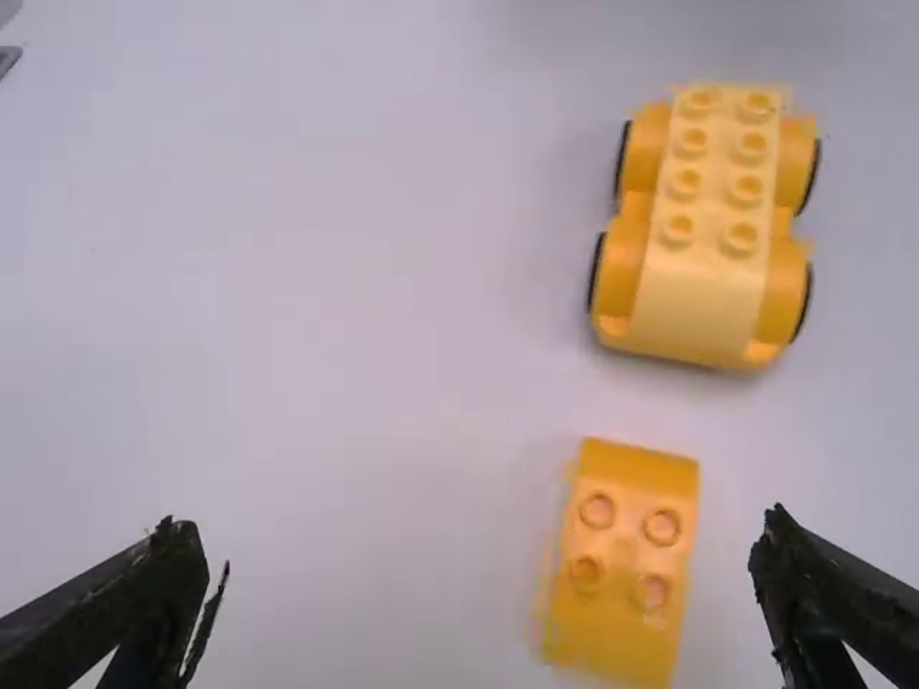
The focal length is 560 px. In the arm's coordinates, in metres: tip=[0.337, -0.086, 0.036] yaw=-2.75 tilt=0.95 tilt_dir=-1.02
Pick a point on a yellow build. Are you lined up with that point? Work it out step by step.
Yellow build: pixel (700, 280)
Where the gripper would land if lowered vertically: (535, 588)
Gap right in the picture: about 0.054 m
Gap up in the picture: about 0.073 m
Picture right, in the arm's axes = (cos(yaw), sin(yaw)) = (cos(-2.75), sin(-2.75)) = (-0.924, -0.382)
Picture up, in the arm's axes = (-sin(yaw), cos(yaw)) = (0.382, -0.924)
Move = gap right * picture right + gap up * picture up = 0.054 * (-0.924, -0.382) + 0.073 * (0.382, -0.924) = (-0.022, -0.088) m
New position = tip + move = (0.337, -0.086) + (-0.022, -0.088) = (0.315, -0.174) m
Distance to move = sqrt((-0.022)^2 + (-0.088)^2) = 0.091 m
Lined up (within 0.02 m)? 0.091 >= 0.02, so no
